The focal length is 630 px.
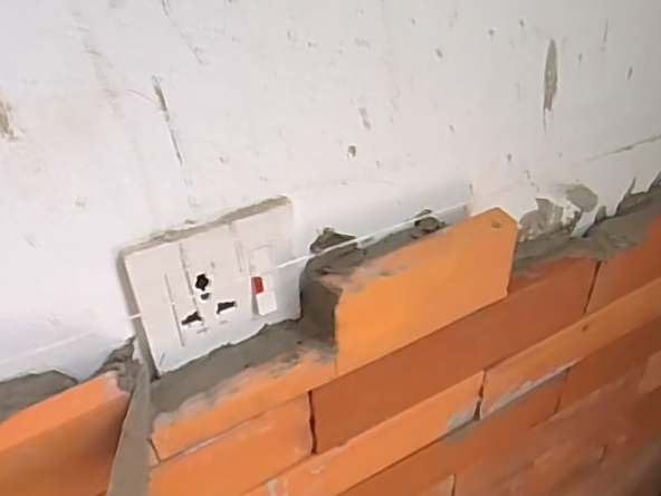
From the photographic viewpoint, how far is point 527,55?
350 mm

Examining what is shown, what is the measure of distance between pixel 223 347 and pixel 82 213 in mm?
114

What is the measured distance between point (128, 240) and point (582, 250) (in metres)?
0.314

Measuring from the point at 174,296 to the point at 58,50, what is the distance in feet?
0.418

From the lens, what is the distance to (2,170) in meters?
0.244

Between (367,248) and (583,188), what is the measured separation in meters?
0.184

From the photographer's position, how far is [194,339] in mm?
332

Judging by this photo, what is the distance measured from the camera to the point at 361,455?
424mm

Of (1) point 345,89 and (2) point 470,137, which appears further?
(2) point 470,137

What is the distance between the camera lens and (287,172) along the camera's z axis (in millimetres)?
313

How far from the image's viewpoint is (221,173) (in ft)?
0.967

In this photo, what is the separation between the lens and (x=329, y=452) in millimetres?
402

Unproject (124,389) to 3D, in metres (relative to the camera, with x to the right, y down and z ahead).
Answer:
(-0.094, 0.065, 0.288)

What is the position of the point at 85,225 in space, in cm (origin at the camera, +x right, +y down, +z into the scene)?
(-10.7, -1.0, 27.5)

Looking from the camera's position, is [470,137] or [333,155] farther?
[470,137]

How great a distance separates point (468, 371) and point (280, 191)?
209 mm

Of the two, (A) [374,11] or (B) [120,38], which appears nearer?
(B) [120,38]

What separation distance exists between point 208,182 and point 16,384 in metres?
0.132

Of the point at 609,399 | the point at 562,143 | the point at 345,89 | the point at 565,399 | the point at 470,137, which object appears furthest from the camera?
the point at 609,399

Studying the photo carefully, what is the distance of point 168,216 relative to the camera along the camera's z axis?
0.292 meters

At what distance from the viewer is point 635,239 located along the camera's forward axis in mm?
461

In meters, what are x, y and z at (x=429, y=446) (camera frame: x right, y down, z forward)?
(0.074, 0.148, 0.469)

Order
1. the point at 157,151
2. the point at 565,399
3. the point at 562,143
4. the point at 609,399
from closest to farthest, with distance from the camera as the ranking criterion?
1. the point at 157,151
2. the point at 562,143
3. the point at 565,399
4. the point at 609,399
